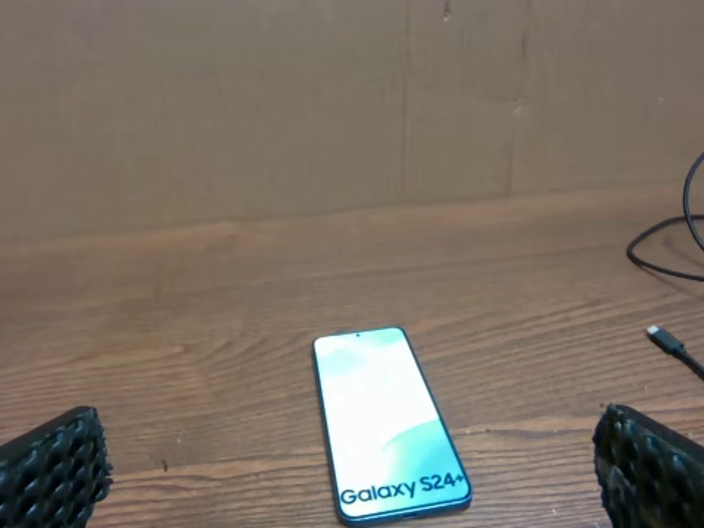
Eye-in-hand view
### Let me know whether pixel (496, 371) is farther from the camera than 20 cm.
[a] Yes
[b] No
[a] Yes

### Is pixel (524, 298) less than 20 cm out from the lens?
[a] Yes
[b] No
[b] No

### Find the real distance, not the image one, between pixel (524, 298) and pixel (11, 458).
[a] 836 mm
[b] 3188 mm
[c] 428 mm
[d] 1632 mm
[c] 428 mm

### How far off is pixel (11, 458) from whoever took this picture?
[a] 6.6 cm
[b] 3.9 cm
[a] 6.6 cm

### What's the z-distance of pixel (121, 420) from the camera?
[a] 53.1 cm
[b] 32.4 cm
[b] 32.4 cm

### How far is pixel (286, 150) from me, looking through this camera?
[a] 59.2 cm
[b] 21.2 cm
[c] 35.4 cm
[a] 59.2 cm

